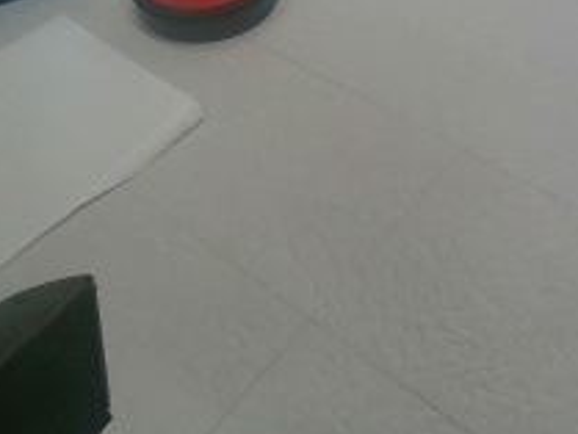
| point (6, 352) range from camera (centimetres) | 7 |
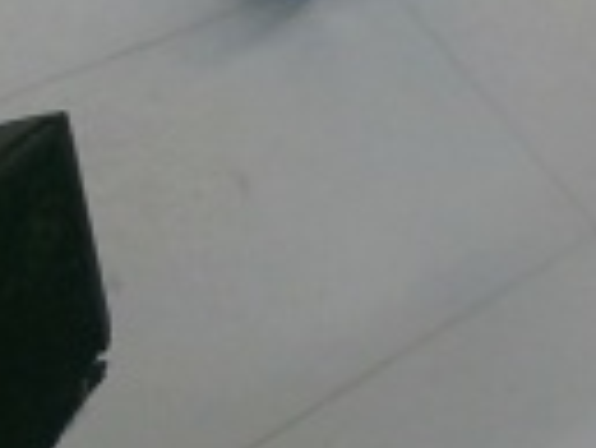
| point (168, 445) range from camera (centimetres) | 19 |
